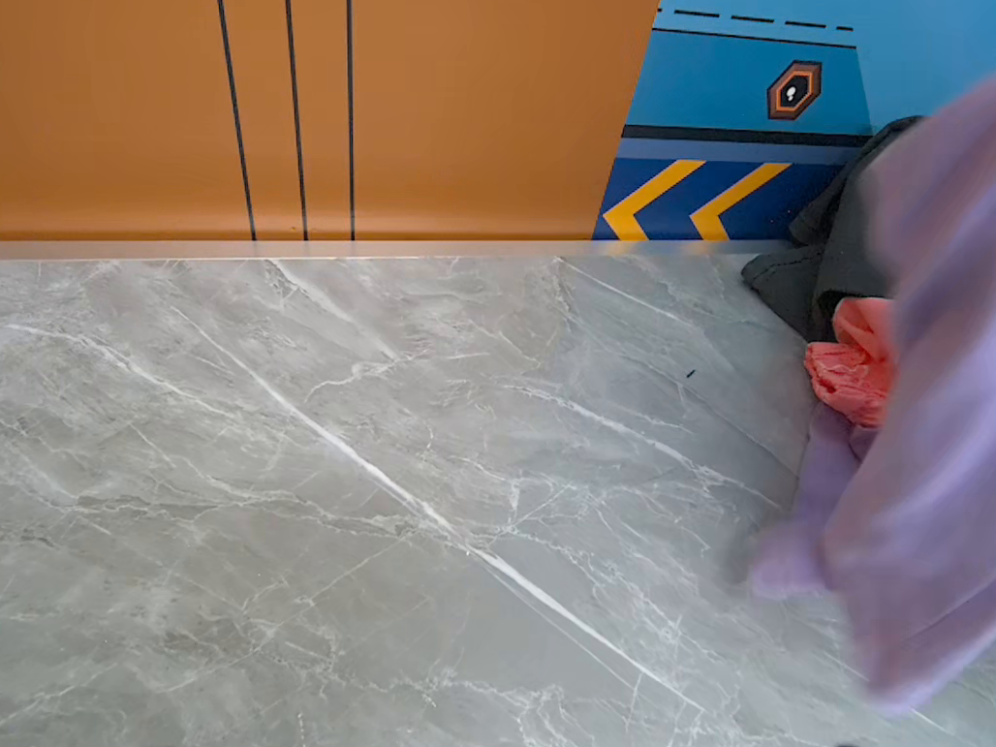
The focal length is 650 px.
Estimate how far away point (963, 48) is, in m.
0.513
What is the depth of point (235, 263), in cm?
44.4
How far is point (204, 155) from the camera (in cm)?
43.9
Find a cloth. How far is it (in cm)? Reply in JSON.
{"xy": [849, 366], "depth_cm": 43.8}
